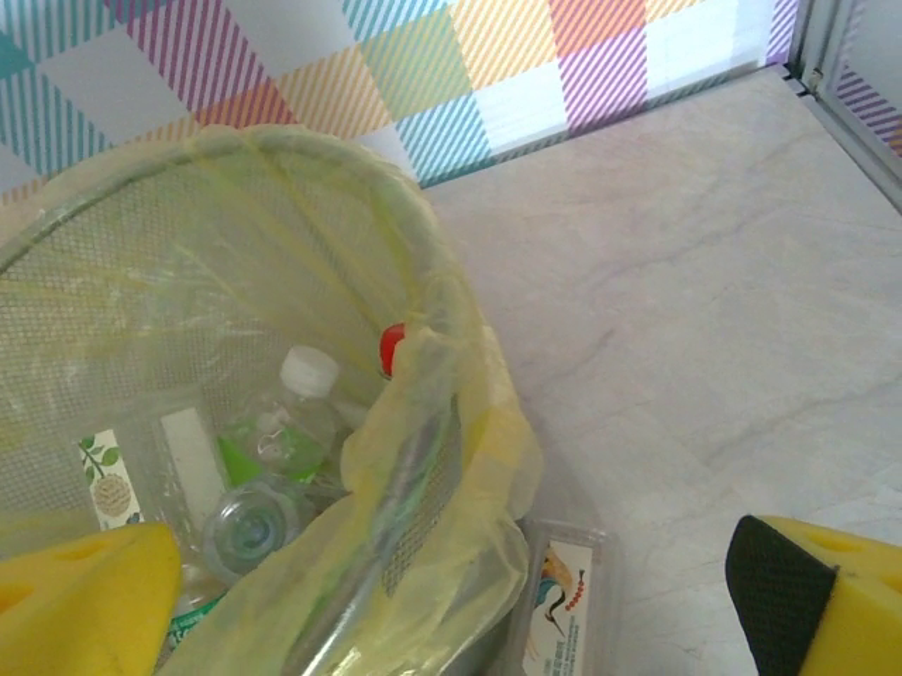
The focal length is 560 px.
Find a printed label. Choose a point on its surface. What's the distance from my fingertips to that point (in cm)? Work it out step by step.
Where the fingertips would meet: at (453, 548), depth ≈ 9.3 cm
Printed label: at (555, 641), depth ≈ 30.3 cm
Ahead = object depth - fingertip depth = 30.3 - 9.3 = 21.0 cm
Right of the fingertips ≈ 6.0 cm
Down from the fingertips ≈ 13.1 cm
Straight-line distance = √(ahead² + right² + down²) = √(21.0² + 6.0² + 13.1²) = 25.5 cm
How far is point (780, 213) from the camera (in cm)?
46.8
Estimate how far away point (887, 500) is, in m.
0.340
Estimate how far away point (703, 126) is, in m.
0.544
